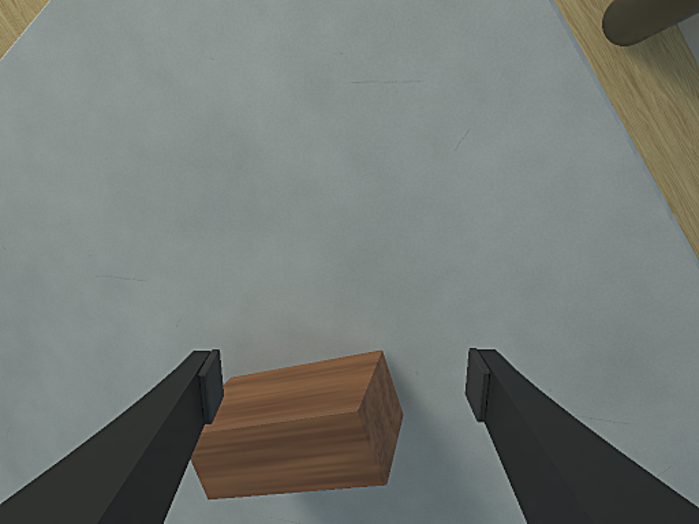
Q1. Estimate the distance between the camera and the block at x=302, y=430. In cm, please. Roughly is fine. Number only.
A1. 18

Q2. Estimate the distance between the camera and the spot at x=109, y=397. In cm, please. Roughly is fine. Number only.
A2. 27

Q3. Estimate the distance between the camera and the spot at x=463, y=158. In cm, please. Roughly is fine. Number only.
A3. 18

